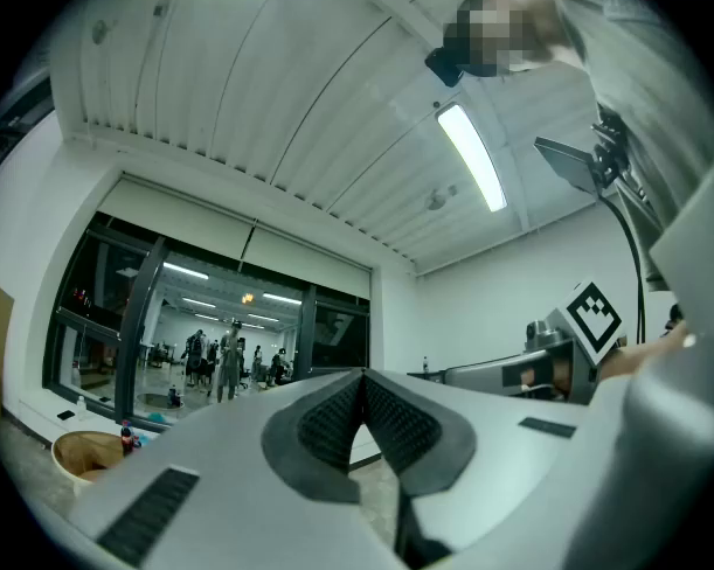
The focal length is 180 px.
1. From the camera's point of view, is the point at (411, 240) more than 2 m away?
yes
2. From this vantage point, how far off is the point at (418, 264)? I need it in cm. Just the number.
309.8
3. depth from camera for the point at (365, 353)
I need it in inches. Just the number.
88.8
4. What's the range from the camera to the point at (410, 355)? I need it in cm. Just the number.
240.0
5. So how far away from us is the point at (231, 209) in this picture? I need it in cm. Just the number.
155.1
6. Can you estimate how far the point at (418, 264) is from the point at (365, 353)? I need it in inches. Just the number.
72.4
